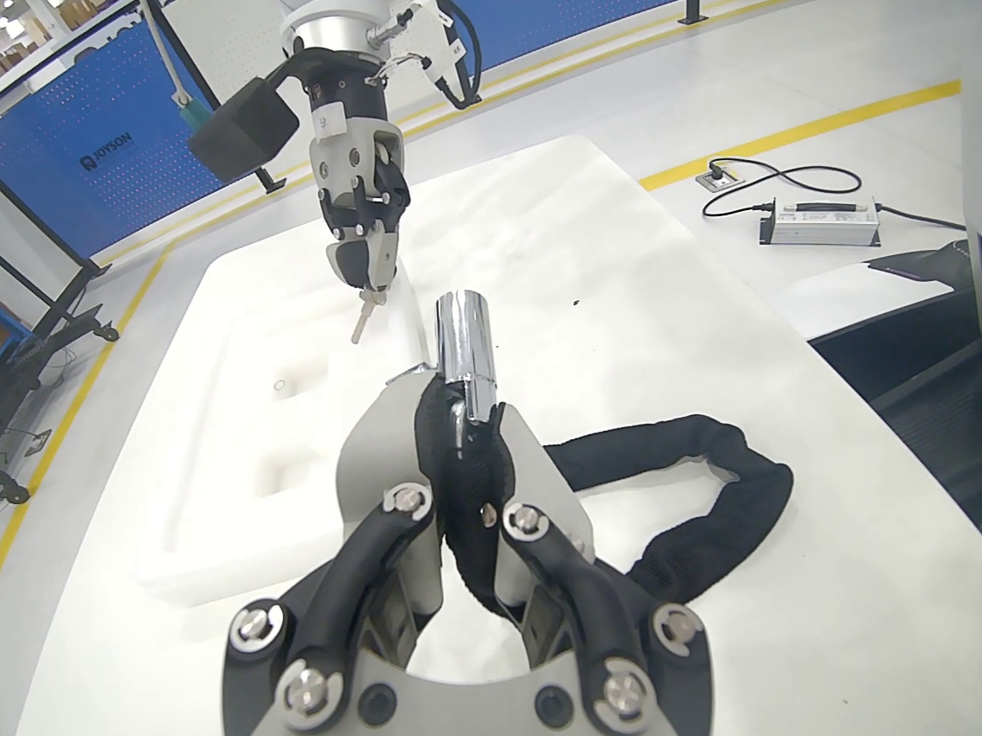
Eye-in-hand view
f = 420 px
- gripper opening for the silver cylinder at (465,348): 0.7 in
